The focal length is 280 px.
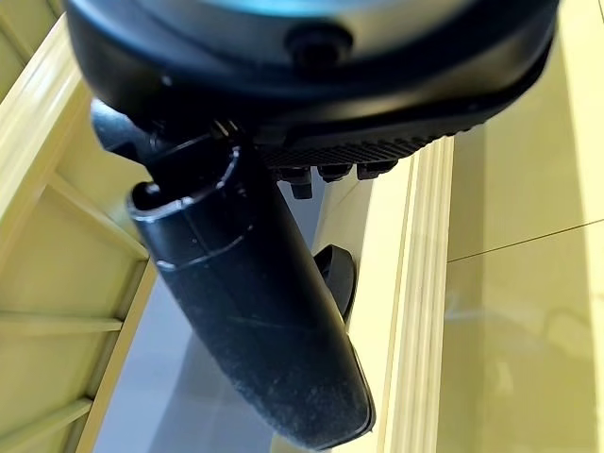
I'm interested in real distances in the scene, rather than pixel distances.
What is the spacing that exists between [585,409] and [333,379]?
53.8 cm

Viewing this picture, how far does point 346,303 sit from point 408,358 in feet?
0.43

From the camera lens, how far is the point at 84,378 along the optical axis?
1.639 feet

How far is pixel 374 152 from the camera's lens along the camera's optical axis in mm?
70

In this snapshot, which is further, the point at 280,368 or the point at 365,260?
the point at 365,260

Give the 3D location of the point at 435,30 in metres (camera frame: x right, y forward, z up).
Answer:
(0.021, 0.046, 0.033)

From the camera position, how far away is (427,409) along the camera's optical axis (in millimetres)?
266

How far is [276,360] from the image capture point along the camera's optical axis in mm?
67

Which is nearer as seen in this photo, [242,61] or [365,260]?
[242,61]

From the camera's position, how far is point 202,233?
54 millimetres

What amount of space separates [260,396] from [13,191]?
303 millimetres

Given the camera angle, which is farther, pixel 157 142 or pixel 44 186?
pixel 44 186

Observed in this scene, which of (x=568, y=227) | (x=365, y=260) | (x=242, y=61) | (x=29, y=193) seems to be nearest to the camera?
(x=242, y=61)

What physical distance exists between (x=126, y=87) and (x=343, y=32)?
37mm

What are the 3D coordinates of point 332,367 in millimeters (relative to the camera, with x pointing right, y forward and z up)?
(8, 72, -34)

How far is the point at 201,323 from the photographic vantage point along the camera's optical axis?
0.203ft

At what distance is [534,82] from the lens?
60 millimetres

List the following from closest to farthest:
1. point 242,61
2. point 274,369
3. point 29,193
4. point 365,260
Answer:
point 242,61 → point 274,369 → point 29,193 → point 365,260

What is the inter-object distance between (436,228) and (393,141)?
28.7cm

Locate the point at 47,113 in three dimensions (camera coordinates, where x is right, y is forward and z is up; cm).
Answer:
(-23.9, 26.4, 11.4)

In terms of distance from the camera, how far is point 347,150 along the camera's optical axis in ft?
0.22

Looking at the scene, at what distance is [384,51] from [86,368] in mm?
651

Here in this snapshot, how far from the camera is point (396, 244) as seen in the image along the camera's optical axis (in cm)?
32.9
